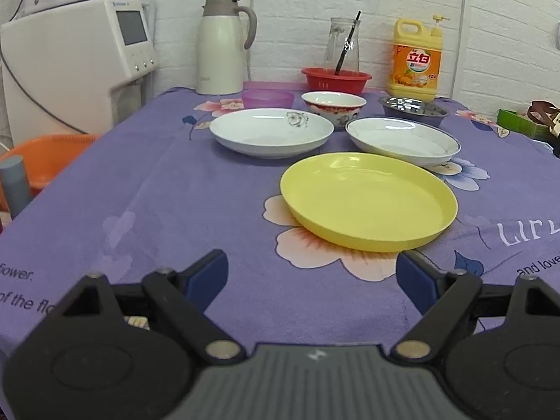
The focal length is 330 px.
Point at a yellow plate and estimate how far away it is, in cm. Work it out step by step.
Position in the image: (356, 200)
Endpoints: (280, 185), (454, 218)
Apparent span = sqrt((454 - 280)^2 + (218 - 185)^2) = 177 px
Physical span: about 17.3 cm
Distance from the camera = focal length * physical span / apparent span = 330 * 17.3 / 177 = 32.3 cm
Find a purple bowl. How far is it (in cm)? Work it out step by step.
Position in the image: (252, 98)
Endpoints: (242, 98), (294, 98)
Apparent span = 294 - 242 = 52 px
Physical span: about 9.4 cm
Distance from the camera = focal length * physical span / apparent span = 330 * 9.4 / 52 = 59.7 cm
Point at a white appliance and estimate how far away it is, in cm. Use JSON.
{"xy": [83, 57], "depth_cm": 58.4}
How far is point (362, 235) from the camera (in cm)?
28.0
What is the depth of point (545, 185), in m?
0.42
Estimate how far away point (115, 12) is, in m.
0.58
